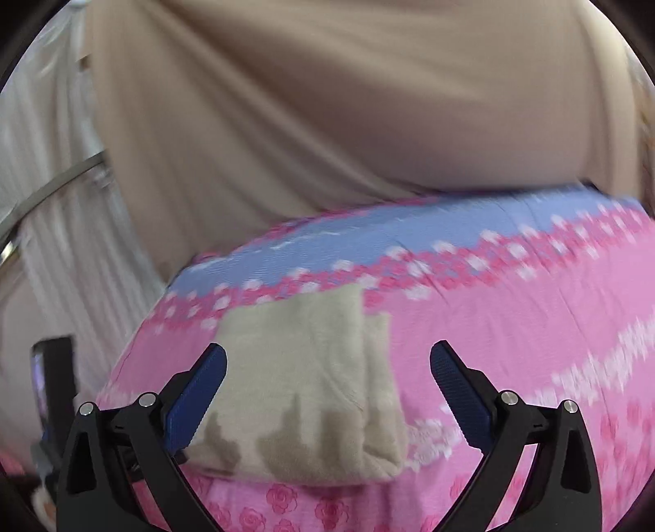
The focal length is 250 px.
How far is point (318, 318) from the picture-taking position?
302 millimetres

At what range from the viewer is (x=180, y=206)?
620 mm

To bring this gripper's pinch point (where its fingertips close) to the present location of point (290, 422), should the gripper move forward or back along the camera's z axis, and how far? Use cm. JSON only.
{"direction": "forward", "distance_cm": 8.1}

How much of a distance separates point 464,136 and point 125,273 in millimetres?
880

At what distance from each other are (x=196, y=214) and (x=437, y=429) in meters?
0.746

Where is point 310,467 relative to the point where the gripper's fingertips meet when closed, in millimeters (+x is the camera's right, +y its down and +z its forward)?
(-17, 129, 43)

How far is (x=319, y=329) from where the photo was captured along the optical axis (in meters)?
0.288

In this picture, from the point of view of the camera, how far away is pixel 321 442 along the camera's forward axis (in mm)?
185

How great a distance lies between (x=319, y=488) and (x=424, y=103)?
0.603 m

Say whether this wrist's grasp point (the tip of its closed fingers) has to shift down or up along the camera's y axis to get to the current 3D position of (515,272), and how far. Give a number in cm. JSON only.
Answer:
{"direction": "up", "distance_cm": 4.1}

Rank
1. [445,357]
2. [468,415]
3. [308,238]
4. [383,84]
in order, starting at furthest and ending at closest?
[308,238]
[383,84]
[445,357]
[468,415]

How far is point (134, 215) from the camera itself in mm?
512

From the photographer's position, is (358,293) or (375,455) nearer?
(375,455)

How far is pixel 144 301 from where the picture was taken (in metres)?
0.587

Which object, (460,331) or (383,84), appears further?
(383,84)

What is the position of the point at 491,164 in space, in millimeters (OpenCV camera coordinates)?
(359, -244, 435)

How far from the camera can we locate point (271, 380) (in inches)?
9.77

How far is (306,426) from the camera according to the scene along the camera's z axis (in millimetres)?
203

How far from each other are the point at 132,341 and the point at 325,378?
0.573 metres

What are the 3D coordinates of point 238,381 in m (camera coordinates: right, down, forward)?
(-0.100, 0.118, 0.251)

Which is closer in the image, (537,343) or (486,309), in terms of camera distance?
(537,343)

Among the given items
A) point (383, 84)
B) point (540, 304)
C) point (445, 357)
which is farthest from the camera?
point (383, 84)

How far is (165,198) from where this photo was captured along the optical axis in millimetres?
581

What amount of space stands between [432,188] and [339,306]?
17.24 inches

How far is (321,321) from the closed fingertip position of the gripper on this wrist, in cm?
16.9

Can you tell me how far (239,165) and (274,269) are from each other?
28.5 centimetres

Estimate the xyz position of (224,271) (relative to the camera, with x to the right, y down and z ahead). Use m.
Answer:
(-0.266, -0.010, 0.608)
